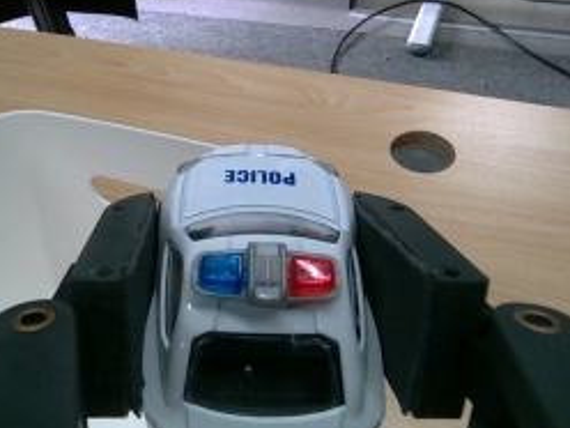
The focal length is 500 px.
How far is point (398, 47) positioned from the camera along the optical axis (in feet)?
5.36

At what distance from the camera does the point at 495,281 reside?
0.34 m

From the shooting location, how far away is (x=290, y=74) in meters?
0.50

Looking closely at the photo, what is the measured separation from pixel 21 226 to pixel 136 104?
0.23 m

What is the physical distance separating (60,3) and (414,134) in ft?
4.68

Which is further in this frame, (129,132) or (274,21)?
(274,21)

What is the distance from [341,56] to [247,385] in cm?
164.0

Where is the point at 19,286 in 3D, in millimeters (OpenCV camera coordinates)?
(-162, 45, 287)

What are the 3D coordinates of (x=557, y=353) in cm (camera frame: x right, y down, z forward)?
(3.3, 1.7, 6.7)

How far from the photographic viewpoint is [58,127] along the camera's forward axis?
235 mm

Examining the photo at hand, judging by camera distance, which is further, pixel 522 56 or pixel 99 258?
pixel 522 56

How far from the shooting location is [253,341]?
0.08 meters

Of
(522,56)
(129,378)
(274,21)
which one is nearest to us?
(129,378)

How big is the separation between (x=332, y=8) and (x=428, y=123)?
4.871ft

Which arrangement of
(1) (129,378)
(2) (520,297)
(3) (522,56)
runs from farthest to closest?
(3) (522,56) → (2) (520,297) → (1) (129,378)

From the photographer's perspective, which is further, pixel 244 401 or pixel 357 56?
pixel 357 56

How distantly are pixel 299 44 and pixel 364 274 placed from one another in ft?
5.55

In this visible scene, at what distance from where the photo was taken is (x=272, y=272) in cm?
7.7

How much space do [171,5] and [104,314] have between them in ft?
6.75

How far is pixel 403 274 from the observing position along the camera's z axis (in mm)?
81

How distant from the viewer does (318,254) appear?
0.08 meters

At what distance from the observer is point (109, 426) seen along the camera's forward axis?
0.28m

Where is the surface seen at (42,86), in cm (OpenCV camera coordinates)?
(-25.8, -13.6, 49.8)
